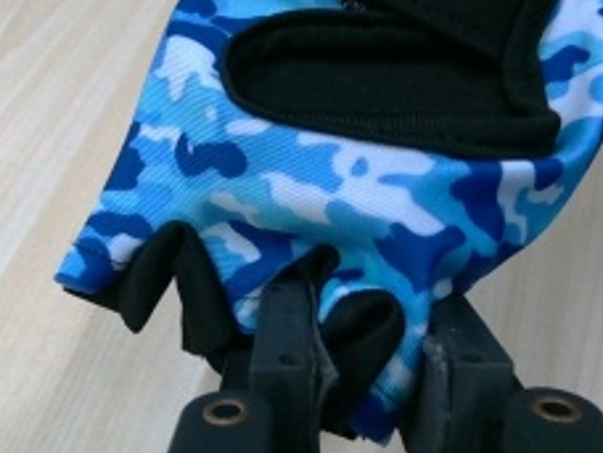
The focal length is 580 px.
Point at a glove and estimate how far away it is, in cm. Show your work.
Location: (376, 101)
Opposite edges: (160, 47), (545, 224)
Apparent span = √((545 − 160)² + (224 − 47)²) = 424 px
Real span ≈ 6.3 cm
Depth = focal length × real span ÷ apparent span = 580 × 6.3 ÷ 424 = 8.6 cm
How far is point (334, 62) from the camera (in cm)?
8.7
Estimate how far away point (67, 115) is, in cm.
21.8
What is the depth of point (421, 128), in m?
0.080
